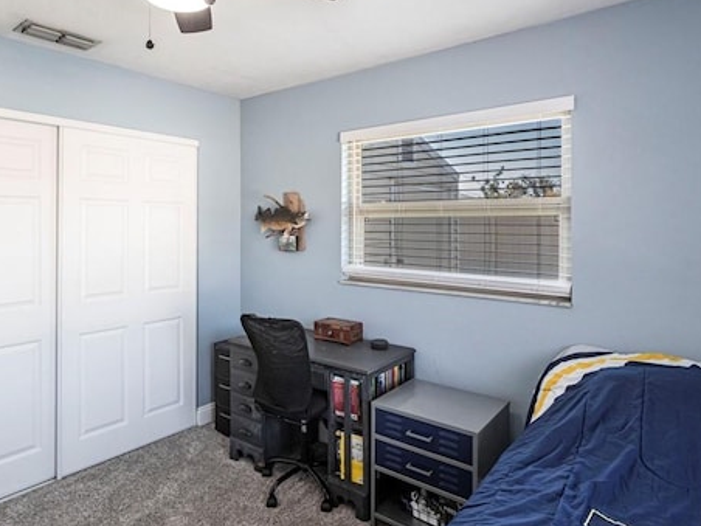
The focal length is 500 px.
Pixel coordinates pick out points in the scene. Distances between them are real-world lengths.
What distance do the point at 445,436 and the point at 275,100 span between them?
2650 millimetres

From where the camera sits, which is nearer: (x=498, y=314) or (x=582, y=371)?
(x=582, y=371)

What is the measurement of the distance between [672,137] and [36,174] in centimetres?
319

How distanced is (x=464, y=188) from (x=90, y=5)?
2105mm

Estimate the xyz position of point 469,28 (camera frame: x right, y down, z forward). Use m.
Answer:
(0.59, -1.18, 2.63)

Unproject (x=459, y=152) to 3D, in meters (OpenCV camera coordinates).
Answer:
(0.62, -0.63, 2.95)

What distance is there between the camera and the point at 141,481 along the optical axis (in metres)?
2.80

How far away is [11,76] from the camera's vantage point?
2.61 metres

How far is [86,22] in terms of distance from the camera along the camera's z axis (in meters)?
2.45

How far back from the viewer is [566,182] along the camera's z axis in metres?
2.58

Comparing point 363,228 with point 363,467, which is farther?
point 363,228

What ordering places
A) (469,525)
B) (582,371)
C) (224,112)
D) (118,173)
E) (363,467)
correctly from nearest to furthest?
(469,525) → (582,371) → (363,467) → (118,173) → (224,112)

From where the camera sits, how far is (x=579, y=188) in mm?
2523

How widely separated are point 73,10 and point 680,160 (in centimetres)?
282

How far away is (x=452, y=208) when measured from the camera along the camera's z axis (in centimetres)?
297

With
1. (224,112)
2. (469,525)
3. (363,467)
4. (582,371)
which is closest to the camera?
(469,525)

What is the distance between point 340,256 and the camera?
3.38 meters

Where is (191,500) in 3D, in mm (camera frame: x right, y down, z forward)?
(-883, 1316, 2630)

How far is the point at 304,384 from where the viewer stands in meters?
2.62

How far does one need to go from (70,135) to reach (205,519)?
7.53ft

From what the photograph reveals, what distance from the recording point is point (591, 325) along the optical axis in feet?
8.13

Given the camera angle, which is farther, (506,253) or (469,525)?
(506,253)

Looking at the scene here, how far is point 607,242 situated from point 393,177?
51.1 inches
